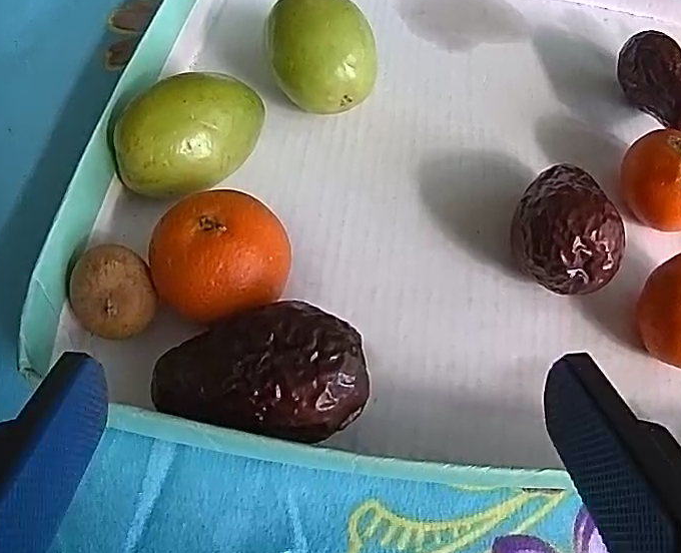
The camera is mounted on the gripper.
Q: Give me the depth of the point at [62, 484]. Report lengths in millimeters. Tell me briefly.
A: The estimated depth of the point at [62, 484] from the camera is 91 mm.
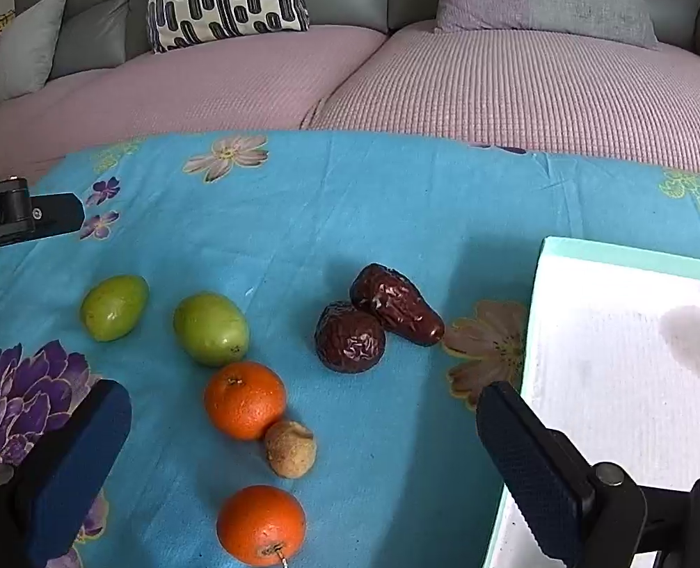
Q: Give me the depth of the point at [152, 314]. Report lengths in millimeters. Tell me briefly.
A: The estimated depth of the point at [152, 314] from the camera is 259 mm.
